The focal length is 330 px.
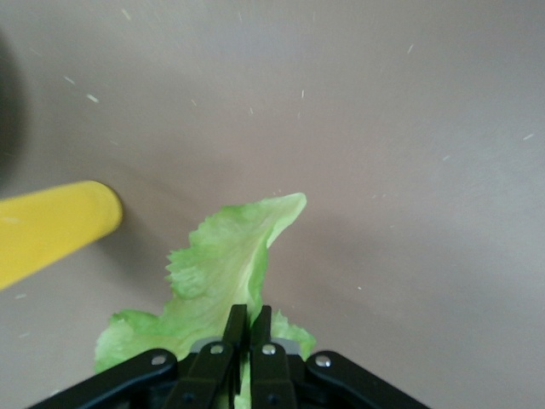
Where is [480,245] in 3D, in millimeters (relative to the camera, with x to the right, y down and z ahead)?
(157, 30, 250)

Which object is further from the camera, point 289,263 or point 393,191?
point 289,263

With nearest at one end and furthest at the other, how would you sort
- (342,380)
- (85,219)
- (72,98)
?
(342,380), (85,219), (72,98)

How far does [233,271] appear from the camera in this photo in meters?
0.165

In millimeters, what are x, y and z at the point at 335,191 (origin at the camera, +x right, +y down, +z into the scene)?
(47, -11, 253)

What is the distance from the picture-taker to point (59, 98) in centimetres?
26.1

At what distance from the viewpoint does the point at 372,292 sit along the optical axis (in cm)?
26.8

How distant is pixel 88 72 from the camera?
253 millimetres

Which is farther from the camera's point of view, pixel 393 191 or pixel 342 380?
pixel 393 191

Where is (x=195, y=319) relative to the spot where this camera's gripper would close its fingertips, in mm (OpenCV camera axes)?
(-29, -3, 2)

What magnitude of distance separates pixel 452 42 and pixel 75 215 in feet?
0.929

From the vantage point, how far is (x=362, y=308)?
27.2 cm

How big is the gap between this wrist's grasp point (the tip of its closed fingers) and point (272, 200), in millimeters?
64

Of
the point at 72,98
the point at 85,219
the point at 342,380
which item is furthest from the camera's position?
the point at 72,98

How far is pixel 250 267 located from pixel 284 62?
0.154 meters

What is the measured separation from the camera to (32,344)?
321mm

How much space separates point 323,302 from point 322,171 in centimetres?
11.0

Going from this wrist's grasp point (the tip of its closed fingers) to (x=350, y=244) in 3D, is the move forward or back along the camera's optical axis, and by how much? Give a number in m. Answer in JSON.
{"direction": "forward", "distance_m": 0.097}

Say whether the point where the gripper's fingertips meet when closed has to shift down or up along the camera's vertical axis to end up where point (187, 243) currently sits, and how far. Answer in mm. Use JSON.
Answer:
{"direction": "up", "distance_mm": 28}

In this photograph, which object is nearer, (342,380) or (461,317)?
(342,380)

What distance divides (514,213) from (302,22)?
207 millimetres

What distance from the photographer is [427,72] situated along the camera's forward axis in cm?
22.7

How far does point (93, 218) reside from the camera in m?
0.242

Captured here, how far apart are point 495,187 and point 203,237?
0.694 feet

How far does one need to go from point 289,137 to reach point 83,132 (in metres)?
0.166

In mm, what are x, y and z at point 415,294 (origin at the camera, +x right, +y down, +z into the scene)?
(113, 71, 264)

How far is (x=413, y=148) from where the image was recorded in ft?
0.785
